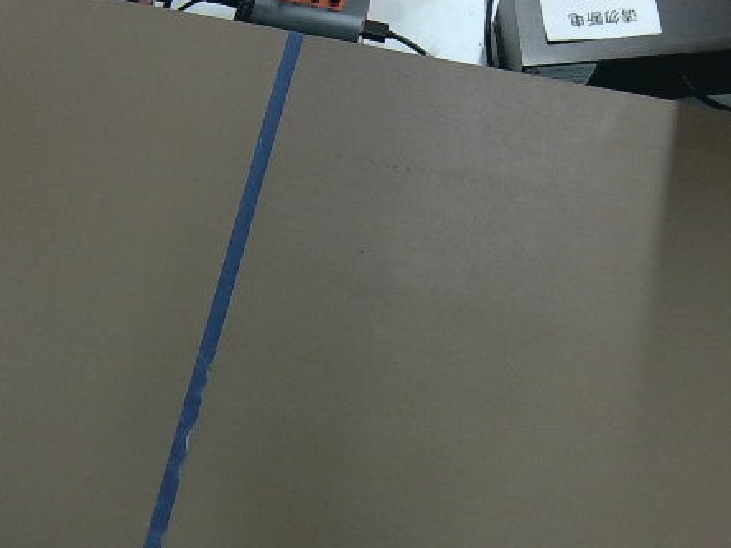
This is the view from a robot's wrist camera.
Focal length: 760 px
> Compared to the spot at (x=692, y=456), how much farther from the lens is the spot at (x=170, y=12)? Tell me briefly.
7.5 centimetres, approximately.
> What is the distance between the camera and the spot at (x=534, y=348)? Tell me briefly.
Roughly 44.9 centimetres from the viewpoint.
> how far away is the spot at (x=674, y=459) from the camera in this shot
Answer in a sentence.
The spot at (x=674, y=459) sits about 43.3 centimetres away.
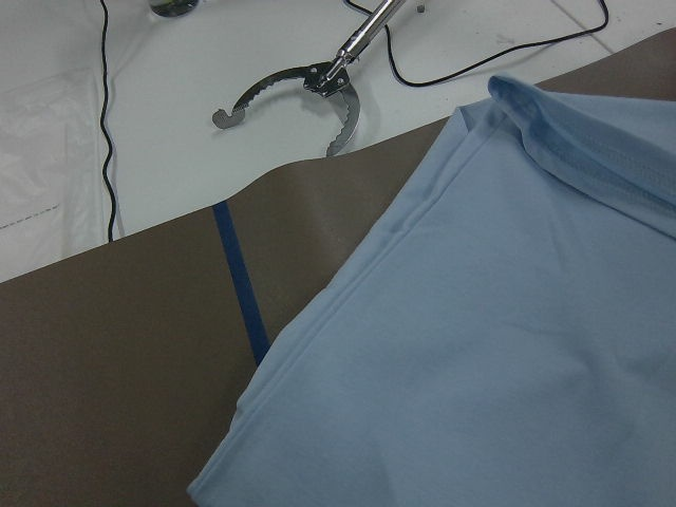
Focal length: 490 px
> Compared to the spot at (x=582, y=410), how much farther from the lens is the spot at (x=31, y=250)? Tell me briefly.
24.3 centimetres, approximately.
> What is the distance between the camera and the spot at (x=368, y=209)? Tell me briefly.
Roughly 31.0 centimetres from the viewpoint.
> how far away is the spot at (x=408, y=395) from the camera in this shot
Answer in a sentence.
The spot at (x=408, y=395) sits about 24.7 centimetres away.
